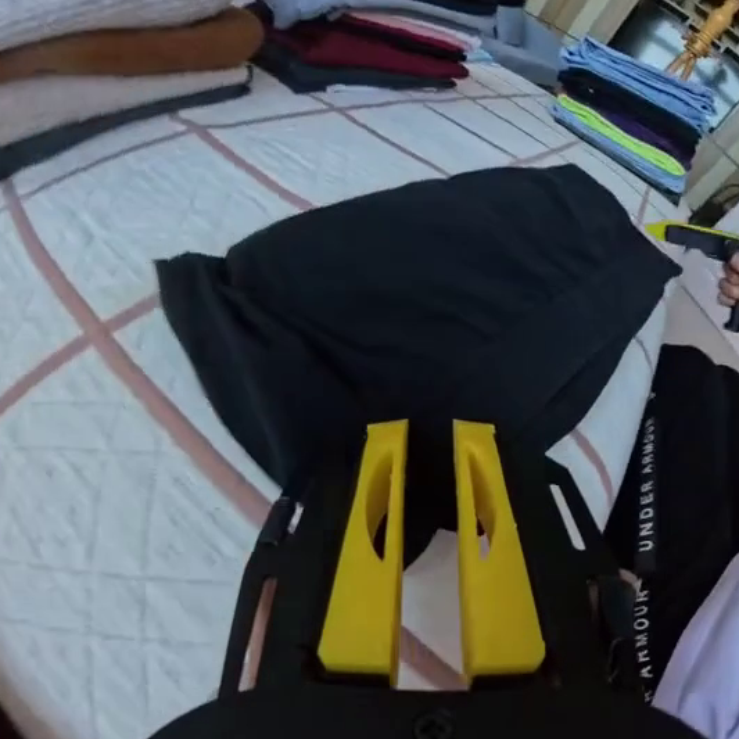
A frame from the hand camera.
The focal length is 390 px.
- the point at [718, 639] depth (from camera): 20.9 centimeters
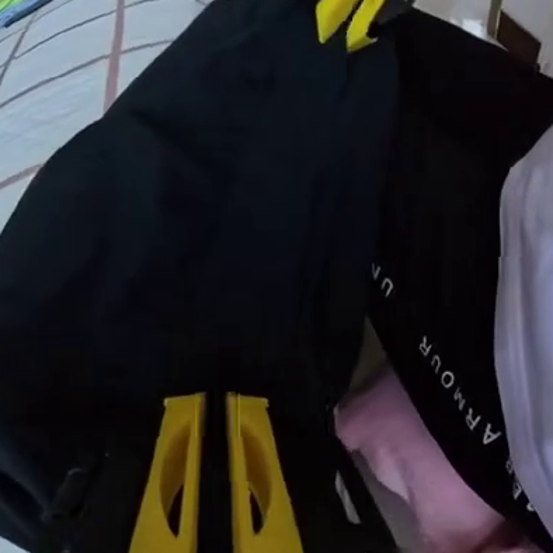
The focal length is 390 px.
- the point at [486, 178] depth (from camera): 35.2 centimeters
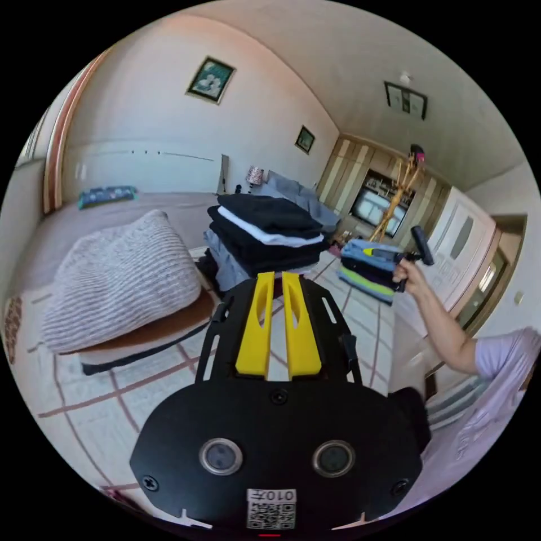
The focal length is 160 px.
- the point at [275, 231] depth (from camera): 44.2 centimeters
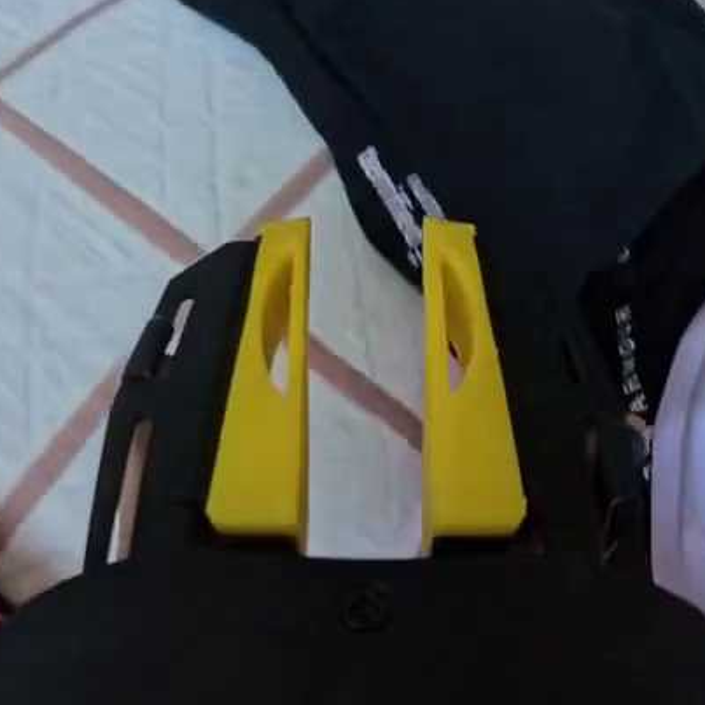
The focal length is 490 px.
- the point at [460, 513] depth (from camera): 7.1 centimeters
